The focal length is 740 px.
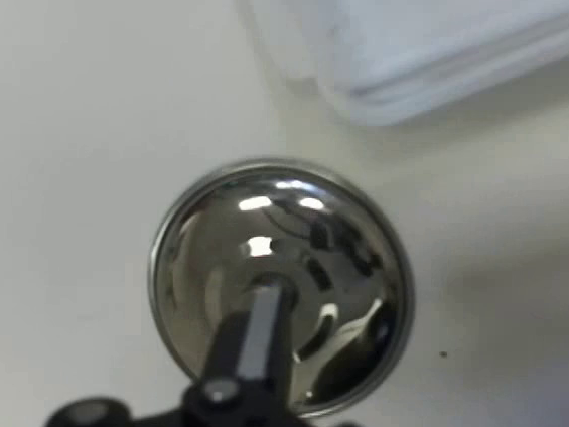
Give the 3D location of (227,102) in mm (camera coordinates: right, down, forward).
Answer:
(-19, -37, 249)

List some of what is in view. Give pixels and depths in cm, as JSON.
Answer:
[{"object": "lid", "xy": [310, 240], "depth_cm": 24.8}]

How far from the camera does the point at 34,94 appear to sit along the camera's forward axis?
0.868 feet

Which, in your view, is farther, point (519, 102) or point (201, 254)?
point (201, 254)

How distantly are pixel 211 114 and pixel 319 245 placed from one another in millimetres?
57

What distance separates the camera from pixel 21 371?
0.964 ft

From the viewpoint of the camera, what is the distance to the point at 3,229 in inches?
11.04

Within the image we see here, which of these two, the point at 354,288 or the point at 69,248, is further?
the point at 69,248

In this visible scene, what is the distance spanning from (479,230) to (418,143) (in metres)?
0.04

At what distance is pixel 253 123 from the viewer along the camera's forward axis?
0.25 m

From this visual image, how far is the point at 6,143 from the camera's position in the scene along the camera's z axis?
27.1 centimetres

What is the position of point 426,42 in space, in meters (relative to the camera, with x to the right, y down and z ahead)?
(0.044, -0.053, 0.226)

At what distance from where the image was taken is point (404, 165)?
0.24 metres

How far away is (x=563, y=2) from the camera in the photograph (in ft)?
0.70

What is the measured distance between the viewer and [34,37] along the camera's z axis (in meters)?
0.26

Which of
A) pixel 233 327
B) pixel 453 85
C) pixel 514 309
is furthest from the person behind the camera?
pixel 514 309

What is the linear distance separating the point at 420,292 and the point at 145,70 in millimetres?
118

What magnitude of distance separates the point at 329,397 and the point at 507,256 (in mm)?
79
